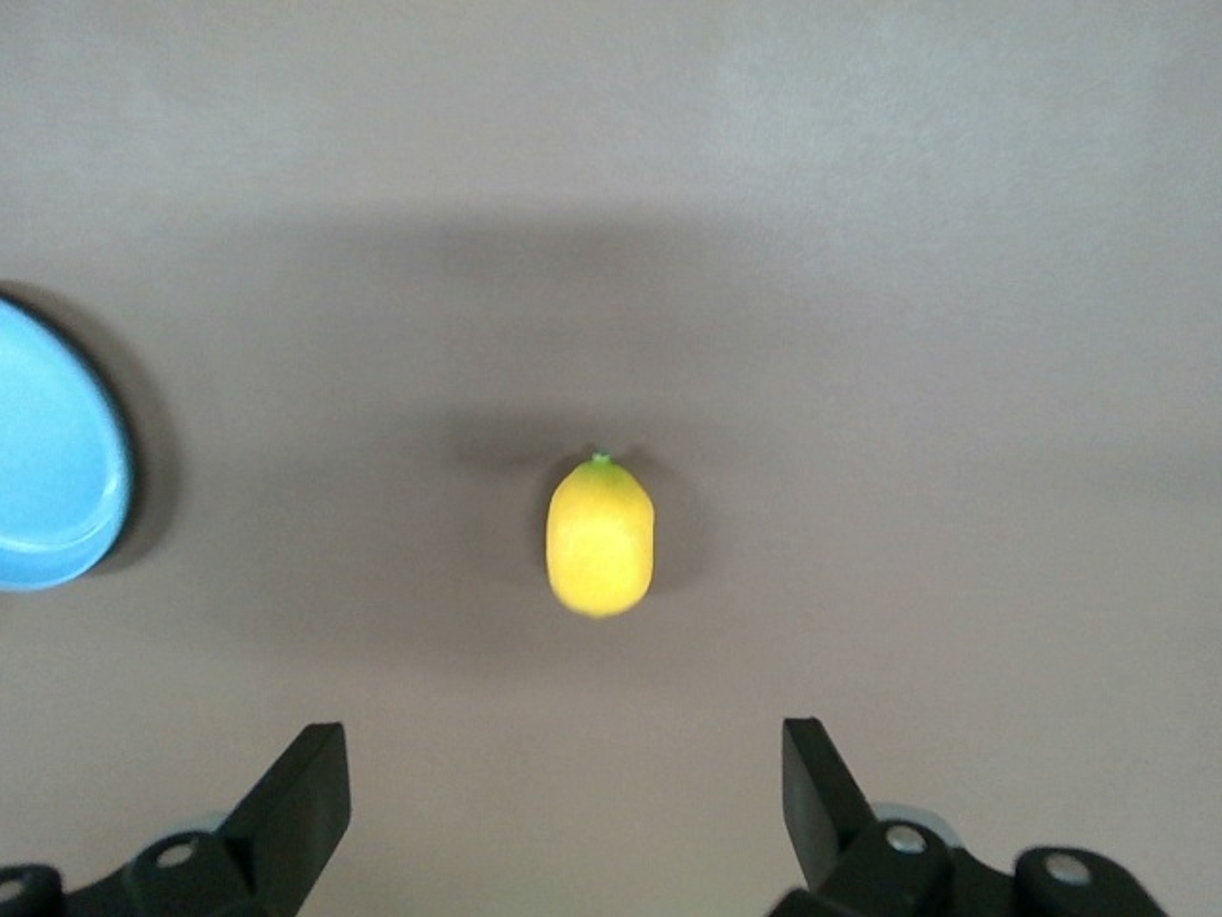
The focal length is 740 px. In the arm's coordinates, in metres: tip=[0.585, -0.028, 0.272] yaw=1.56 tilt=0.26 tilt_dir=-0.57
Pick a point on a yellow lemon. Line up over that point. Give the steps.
Yellow lemon: pixel (600, 537)
Where the gripper would land: (659, 408)
Offset right in the image ≈ -0.025 m
Offset up in the image ≈ -0.054 m
Image right, in the arm's axes = (cos(yaw), sin(yaw)) = (cos(1.56), sin(1.56)) = (0.011, 1.000)
Image up, in the arm's axes = (-sin(yaw), cos(yaw)) = (-1.000, 0.011)
Move = offset right × image right + offset up × image up = -0.025 × (0.011, 1.000) + (-0.054) × (-1.000, 0.011) = (0.054, -0.026) m
Target = tip + move = (0.585, -0.028) + (0.054, -0.026) = (0.639, -0.054) m
Length of the move = √(0.054² + (-0.026)²) = 0.060 m
Lined up before moving (within 0.02 m)? 0.060 ≥ 0.02, so no
